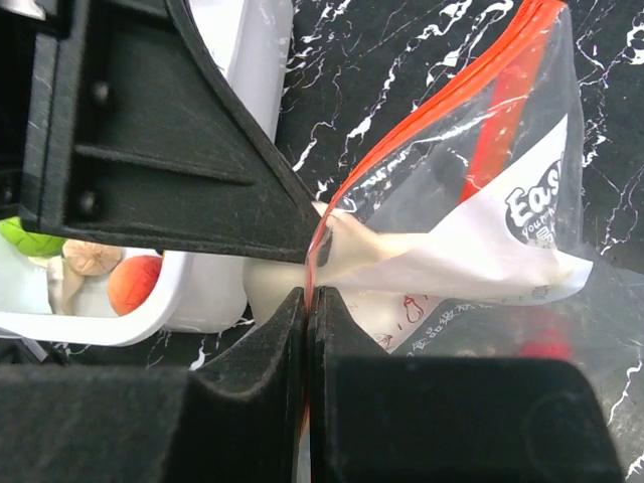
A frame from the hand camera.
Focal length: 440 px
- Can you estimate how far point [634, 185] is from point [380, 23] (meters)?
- About 0.288 meters
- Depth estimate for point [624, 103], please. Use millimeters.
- About 353 millimeters
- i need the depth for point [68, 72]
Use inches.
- About 4.1 inches
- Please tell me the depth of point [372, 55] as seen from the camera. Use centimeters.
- About 44.4 centimeters
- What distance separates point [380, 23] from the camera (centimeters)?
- About 45.5 centimeters
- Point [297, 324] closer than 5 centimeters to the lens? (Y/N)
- N
